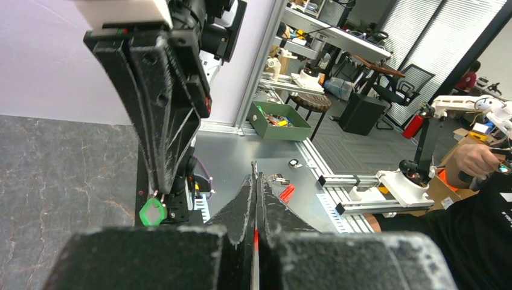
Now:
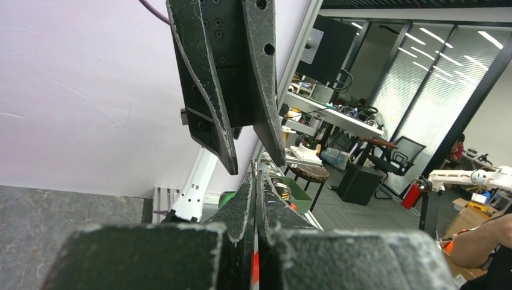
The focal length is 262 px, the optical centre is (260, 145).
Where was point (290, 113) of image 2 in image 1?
[289, 32]
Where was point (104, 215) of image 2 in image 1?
[99, 143]
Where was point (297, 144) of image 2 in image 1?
[298, 71]
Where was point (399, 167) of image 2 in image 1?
[404, 97]
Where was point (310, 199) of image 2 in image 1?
[310, 127]
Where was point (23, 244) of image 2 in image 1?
[23, 169]
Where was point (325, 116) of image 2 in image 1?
[329, 37]
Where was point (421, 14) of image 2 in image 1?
out of view
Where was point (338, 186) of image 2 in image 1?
[340, 117]
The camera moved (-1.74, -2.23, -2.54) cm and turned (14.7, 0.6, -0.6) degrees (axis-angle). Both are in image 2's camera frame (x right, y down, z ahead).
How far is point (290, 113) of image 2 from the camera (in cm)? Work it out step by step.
Match in image 1: (289, 32)
Lens distortion: small
With the camera's turn undone = (289, 32) rotated by (-14.7, -0.6, 0.6) degrees = (285, 106)
Disparity in y = 106 - 113 = -7 px, too small to triangulate
Estimated depth ≈ 99.9 cm
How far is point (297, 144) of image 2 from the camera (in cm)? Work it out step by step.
Match in image 1: (298, 71)
Lens distortion: small
With the camera's turn undone = (298, 71) rotated by (-14.7, -0.6, 0.6) degrees = (294, 141)
Disparity in x = 294 - 297 = -3 px, too small to triangulate
Estimated depth ≈ 159.9 cm
